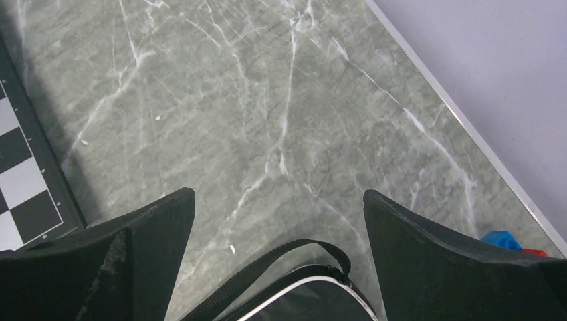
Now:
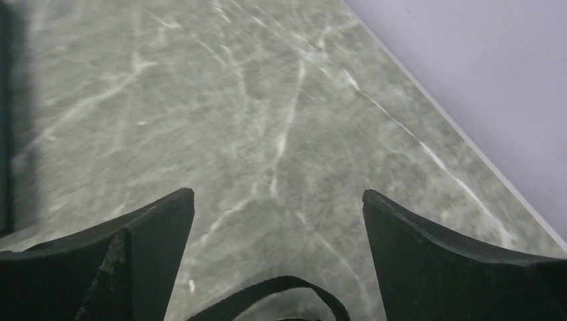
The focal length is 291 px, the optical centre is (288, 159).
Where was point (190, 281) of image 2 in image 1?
[231, 245]
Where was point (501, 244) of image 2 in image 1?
[464, 191]
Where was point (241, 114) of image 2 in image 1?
[244, 98]
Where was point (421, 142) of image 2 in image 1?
[404, 108]
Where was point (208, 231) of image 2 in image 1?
[237, 207]
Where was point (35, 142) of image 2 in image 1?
[73, 148]
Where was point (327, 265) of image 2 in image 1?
[331, 222]
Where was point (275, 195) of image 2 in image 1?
[284, 171]
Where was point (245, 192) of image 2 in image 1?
[260, 172]
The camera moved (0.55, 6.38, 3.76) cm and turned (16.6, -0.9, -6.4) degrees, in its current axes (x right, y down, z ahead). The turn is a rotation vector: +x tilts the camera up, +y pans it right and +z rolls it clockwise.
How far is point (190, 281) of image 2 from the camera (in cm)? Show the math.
In image 1: (231, 245)
Lens distortion: small
Corrected for the turn = (231, 245) rotated by (-16.6, 0.9, 6.4) degrees = (213, 340)
Disparity in y = 340 − 281 = 59 px
Pixels from centre = 340 − 159 = 181 px
Depth = (focal length × move down − pixels from centre × move ahead) ÷ disparity = (291 × 6.38 − 181 × 3.76) ÷ 59 = (1856.58 − 680.56) ÷ 59 = 1176.02 ÷ 59 = 19.9 cm
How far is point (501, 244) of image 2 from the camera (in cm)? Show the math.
In image 1: (464, 191)
Lens distortion: small
Corrected for the turn = (464, 191) rotated by (-16.6, 0.9, 6.4) degrees = (476, 305)
Disparity in y = 305 − 244 = 61 px
Pixels from centre = 305 − 159 = 146 px
Depth = (focal length × move down − pixels from centre × move ahead) ÷ disparity = (291 × 6.38 − 146 × 3.76) ÷ 61 = (1856.58 − 548.96) ÷ 61 = 1307.62 ÷ 61 = 21.4 cm
